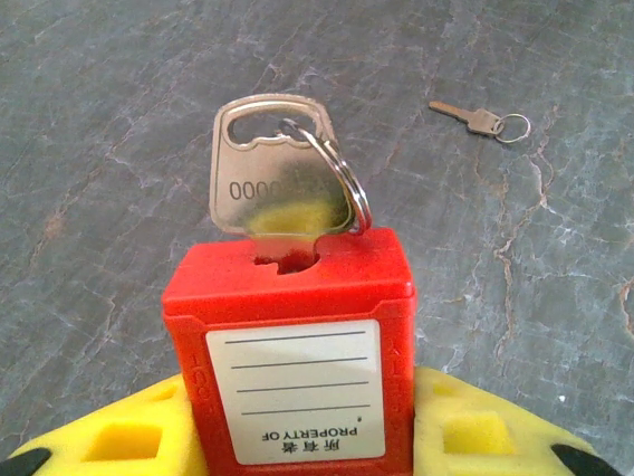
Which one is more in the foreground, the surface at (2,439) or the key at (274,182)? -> key at (274,182)
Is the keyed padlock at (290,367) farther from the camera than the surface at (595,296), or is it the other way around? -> surface at (595,296)
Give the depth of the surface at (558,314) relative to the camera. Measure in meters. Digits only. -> 0.237
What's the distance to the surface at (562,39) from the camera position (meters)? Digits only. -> 0.344
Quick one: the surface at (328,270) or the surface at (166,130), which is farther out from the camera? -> surface at (166,130)
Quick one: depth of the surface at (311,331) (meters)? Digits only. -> 0.066
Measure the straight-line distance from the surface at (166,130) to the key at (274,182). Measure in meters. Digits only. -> 0.269
